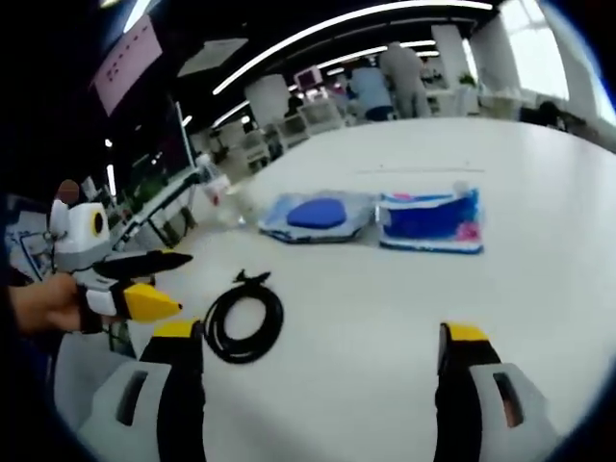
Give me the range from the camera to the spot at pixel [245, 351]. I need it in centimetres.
18.1cm

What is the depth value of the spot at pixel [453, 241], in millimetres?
200mm

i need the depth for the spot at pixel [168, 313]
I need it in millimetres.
118mm

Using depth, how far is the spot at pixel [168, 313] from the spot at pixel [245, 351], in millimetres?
98mm

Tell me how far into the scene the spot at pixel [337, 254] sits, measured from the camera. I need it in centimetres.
26.2cm

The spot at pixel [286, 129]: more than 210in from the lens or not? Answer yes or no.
No

